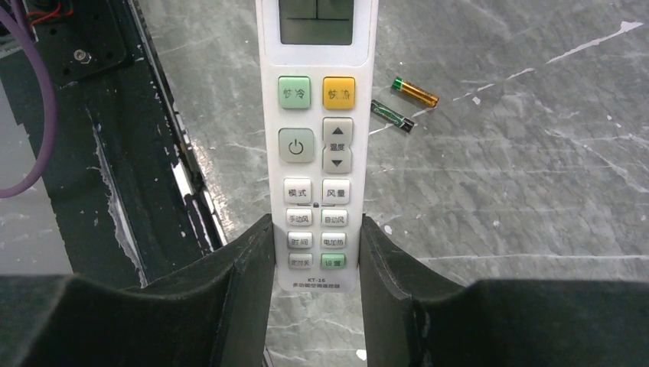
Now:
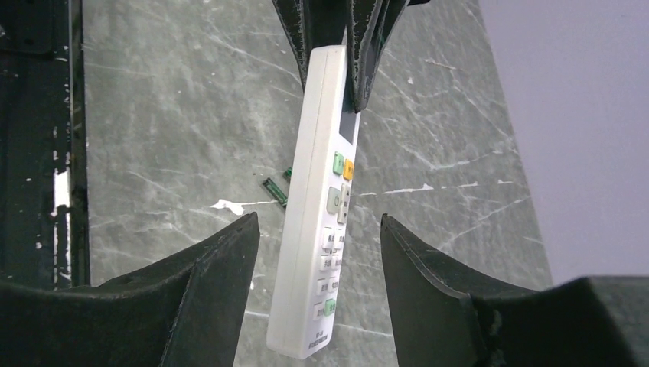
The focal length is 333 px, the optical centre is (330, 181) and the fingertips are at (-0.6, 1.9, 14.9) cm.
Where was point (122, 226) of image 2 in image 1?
[240, 200]
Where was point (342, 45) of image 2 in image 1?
out of view
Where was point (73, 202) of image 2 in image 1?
[195, 189]
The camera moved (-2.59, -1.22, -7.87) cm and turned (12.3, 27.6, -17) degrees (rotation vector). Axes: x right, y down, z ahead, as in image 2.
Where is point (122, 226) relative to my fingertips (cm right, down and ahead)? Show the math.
Match in image 1: (240, 200)
Lens distortion: small
With the camera's turn undone = (240, 200) rotated by (-12.3, -27.6, 17) degrees = (2, 225)
Parallax in x = 2 − 122 = -120 px
Pixels from centre = 2 − 330 = -328 px
Depth = (focal length × move right − pixels from centre × move ahead) ÷ parallax = (333 × (-2.59) − (-328) × (-7.87)) ÷ (-120) = (-862.47 − 2581.36) ÷ (-120) = -3443.83 ÷ (-120) = 28.7 cm
Right of the camera ≈ -18.2 cm
Down from the camera ≈ 3.9 cm
From the fingertips = (right, down, depth) − fingertips = (-18.2, 3.9, 28.7) − (-0.6, 1.9, 14.9) = (-17.6, 2.0, 13.8) cm
Is that point where the fingertips would close? no
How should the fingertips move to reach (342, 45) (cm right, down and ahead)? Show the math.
Match in image 1: out of view, so can't triangulate
Estimated depth ≈ 16.3 cm
Right of the camera = (x − centre x) × depth ÷ focal length = (342 − 330) × 16.3 ÷ 333 = 0.6 cm
Down from the camera = (y − centre y) × depth ÷ focal length = (45 − 181) × 16.3 ÷ 333 = -6.7 cm
From the fingertips = (right, down, depth) − fingertips = (0.6, -6.7, 16.3) − (-0.6, 1.9, 14.9) = (1.2, -8.6, 1.4) cm
Is that point where the fingertips would close? no
